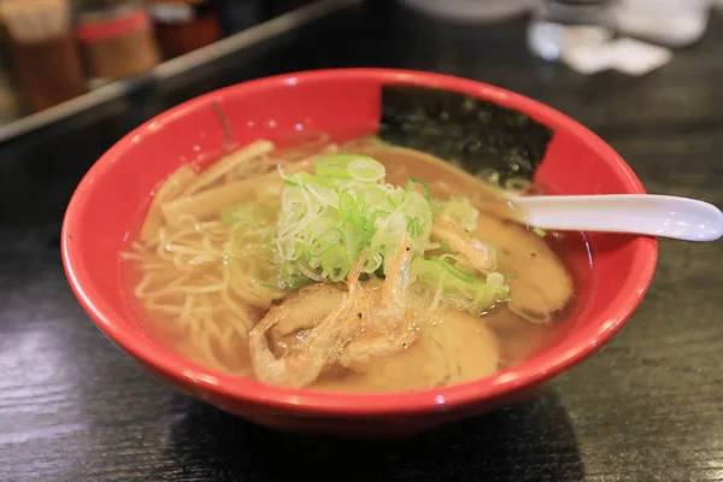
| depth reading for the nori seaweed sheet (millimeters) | 405 |
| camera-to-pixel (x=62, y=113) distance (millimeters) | 530 |
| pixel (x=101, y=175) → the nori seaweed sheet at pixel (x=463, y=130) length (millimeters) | 152 |
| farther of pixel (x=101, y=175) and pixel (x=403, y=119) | pixel (x=403, y=119) |
